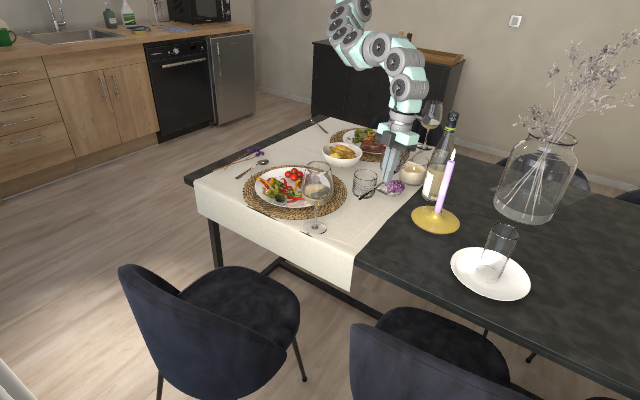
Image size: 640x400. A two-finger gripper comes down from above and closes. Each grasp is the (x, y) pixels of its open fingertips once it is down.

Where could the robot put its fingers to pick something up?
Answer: [[484, 234], [519, 248]]

